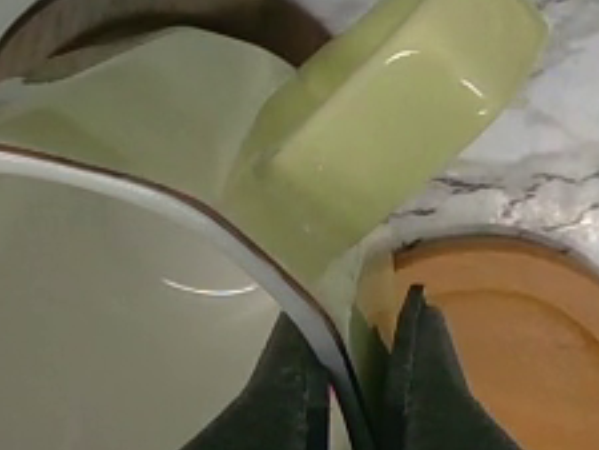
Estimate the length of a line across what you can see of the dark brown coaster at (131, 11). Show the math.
Actual size ≈ 6.1 cm
Edge pixels: (10, 27), (302, 5)
Apparent size = √((302 - 10)² + (27 - 5)²) = 293 px
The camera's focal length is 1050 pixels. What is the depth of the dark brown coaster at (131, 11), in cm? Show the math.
Distance from the camera = focal length × actual size / apparent size = 1050 × 6.1 / 293 = 21.9 cm
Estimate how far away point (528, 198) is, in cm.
23.9
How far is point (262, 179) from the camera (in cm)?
12.1
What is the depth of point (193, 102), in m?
0.14
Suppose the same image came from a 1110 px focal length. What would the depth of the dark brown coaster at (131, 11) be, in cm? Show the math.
Distance from the camera = focal length × actual size / apparent size = 1110 × 6.1 / 293 = 23.1 cm
